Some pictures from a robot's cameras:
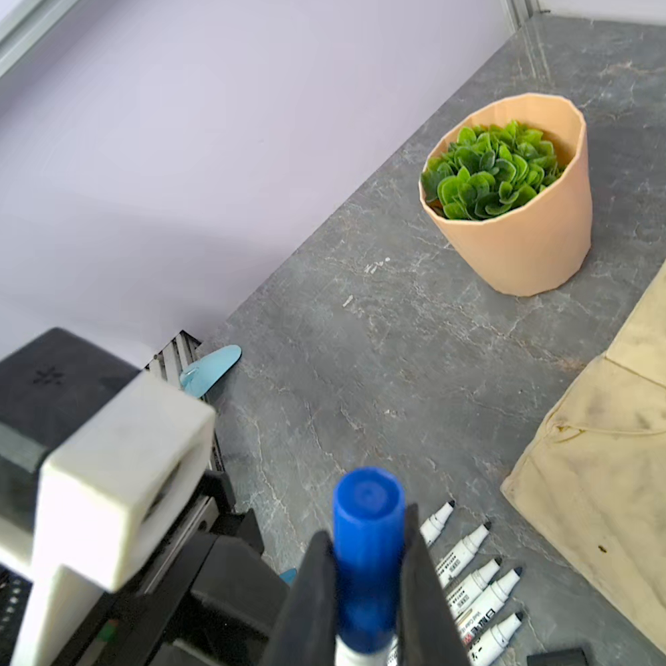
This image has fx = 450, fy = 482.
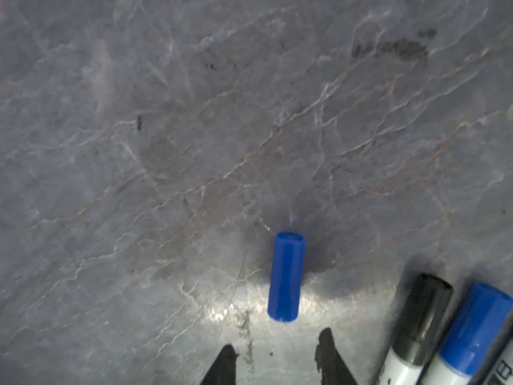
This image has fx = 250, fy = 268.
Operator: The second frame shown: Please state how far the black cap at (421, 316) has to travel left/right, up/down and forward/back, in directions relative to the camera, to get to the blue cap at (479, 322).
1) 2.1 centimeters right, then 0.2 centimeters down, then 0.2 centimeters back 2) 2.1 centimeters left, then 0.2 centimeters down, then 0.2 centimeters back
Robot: 1
